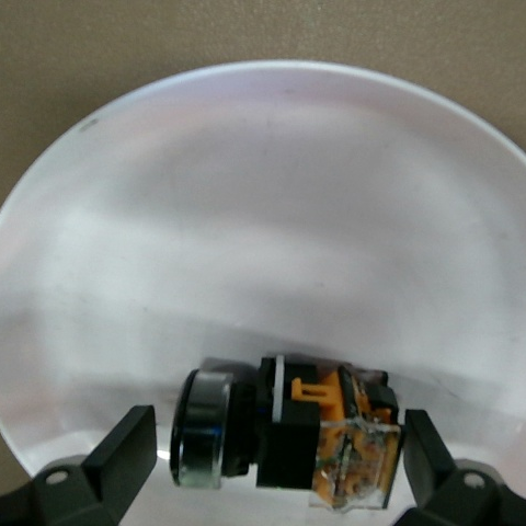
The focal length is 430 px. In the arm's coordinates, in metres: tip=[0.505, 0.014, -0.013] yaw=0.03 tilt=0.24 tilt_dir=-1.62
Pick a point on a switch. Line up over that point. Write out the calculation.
Switch: at (275, 454)
Where the gripper would land: (283, 419)
Gap right in the image ~ 0.001 m
Gap up in the image ~ 0.020 m, ignoring height (the point only appears below the landing spot because of the viewpoint)
Image right, in the arm's axes = (cos(yaw), sin(yaw)) = (cos(0.03), sin(0.03)) = (1.000, 0.030)
Image up, in the arm's axes = (-sin(yaw), cos(yaw)) = (-0.030, 1.000)
Move = gap right * image right + gap up * image up = 0.001 * (1.000, 0.030) + 0.020 * (-0.030, 1.000) = (0.000, 0.020) m
New position = tip + move = (0.505, 0.014) + (0.000, 0.020) = (0.505, 0.034) m
Distance to move = sqrt(0.000**2 + 0.020**2) = 0.02000 m
Lined up to begin with (within 0.02 m)? 0.02000 >= 0.02, so no
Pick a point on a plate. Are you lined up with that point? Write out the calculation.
Plate: at (287, 196)
Where the gripper would land: (283, 419)
Gap right in the image ~ 0.005 m
Gap up in the image ~ 0.088 m
Image right, in the arm's axes = (cos(yaw), sin(yaw)) = (cos(0.03), sin(0.03)) = (1.000, 0.030)
Image up, in the arm's axes = (-sin(yaw), cos(yaw)) = (-0.030, 1.000)
Move = gap right * image right + gap up * image up = 0.005 * (1.000, 0.030) + 0.088 * (-0.030, 1.000) = (0.002, 0.088) m
New position = tip + move = (0.505, 0.014) + (0.002, 0.088) = (0.507, 0.102) m
Distance to move = sqrt(0.002**2 + 0.088**2) = 0.088 m
Lined up (within 0.02 m)? 0.088 >= 0.02, so no
